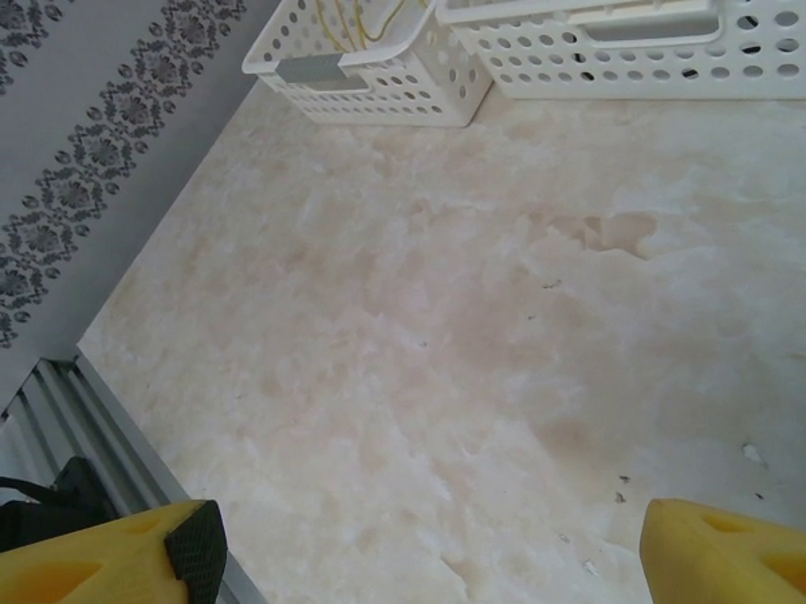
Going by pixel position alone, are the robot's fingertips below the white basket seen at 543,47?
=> Yes
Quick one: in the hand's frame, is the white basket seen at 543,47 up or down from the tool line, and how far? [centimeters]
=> Up 8.6 centimeters
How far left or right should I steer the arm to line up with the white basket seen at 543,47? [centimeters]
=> Right 6.6 centimeters
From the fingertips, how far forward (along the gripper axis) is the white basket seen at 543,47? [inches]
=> About 10.6 inches
